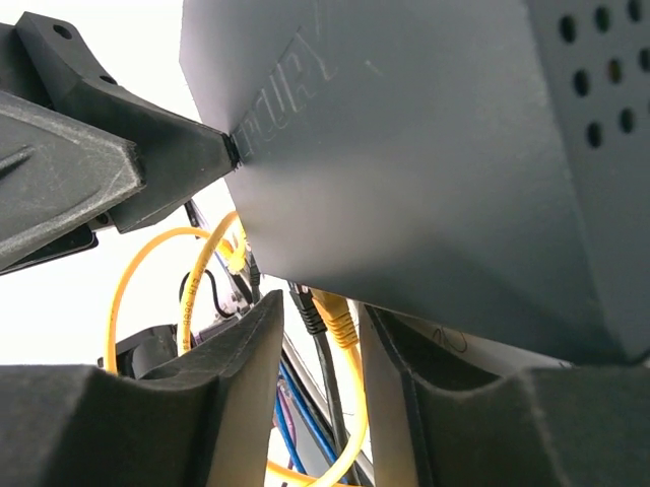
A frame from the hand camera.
Prompt: Range to the spot at pixel (71, 269)?
Response: about 598mm

Prompt: Range to the spot at pixel (100, 409)?
Response: about 34mm

Prompt: Range to the spot at pixel (1, 131)?
Response: about 113mm

Prompt: Range to the spot at pixel (373, 176)?
Response: about 67mm

Prompt: Range to the spot at pixel (409, 464)?
Response: about 64mm

Prompt: Range to the spot at pixel (183, 174)?
Response: about 151mm

Prompt: depth from camera for the spot at pixel (236, 387)
Response: about 68mm

